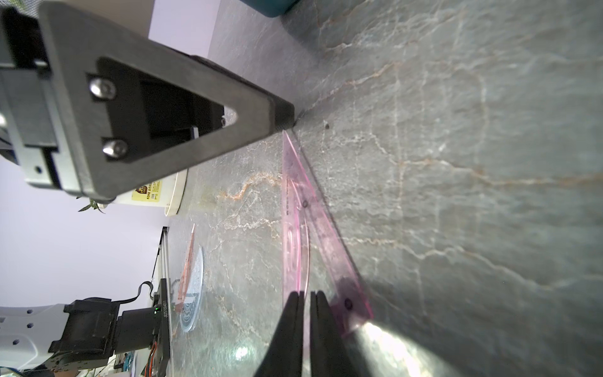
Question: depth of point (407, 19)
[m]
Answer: That's 0.092 m.

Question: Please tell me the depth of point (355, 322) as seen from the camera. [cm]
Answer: The depth is 8.9 cm.

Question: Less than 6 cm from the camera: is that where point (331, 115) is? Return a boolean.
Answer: false

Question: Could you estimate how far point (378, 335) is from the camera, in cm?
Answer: 8.2 cm.

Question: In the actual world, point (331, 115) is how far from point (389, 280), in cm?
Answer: About 8.4 cm, straight-line.

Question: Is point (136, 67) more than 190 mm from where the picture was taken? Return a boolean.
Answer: false

